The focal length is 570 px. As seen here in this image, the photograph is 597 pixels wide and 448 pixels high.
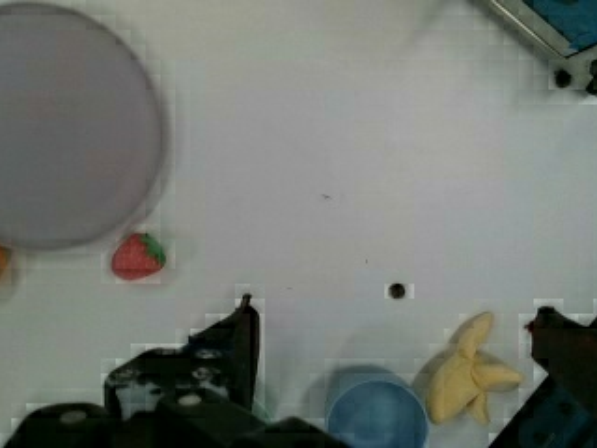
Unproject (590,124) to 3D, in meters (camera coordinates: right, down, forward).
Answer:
(0.292, -0.100, 0.587)

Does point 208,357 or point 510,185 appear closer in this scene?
point 208,357

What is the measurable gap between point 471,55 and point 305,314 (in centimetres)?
31.1

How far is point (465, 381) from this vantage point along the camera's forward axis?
572 mm

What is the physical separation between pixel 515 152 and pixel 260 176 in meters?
0.259

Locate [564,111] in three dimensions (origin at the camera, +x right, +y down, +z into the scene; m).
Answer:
(0.267, -0.114, 0.588)

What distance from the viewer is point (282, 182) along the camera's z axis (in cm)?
58.1

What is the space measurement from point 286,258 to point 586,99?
1.113 ft

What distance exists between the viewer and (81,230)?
1.756 feet

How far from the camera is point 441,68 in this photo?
586mm

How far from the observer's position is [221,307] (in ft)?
1.905

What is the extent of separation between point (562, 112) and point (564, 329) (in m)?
0.496

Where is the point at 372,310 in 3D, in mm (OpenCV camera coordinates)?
(74, 88, 585)

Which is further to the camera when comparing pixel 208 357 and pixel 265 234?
pixel 265 234

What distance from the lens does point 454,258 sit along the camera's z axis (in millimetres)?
584

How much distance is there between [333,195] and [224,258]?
0.127m

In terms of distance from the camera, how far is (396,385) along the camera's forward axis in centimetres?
56.6

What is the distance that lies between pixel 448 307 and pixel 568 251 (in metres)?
0.131

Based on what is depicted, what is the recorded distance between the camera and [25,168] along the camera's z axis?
20.93 inches

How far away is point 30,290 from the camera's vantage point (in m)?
0.559
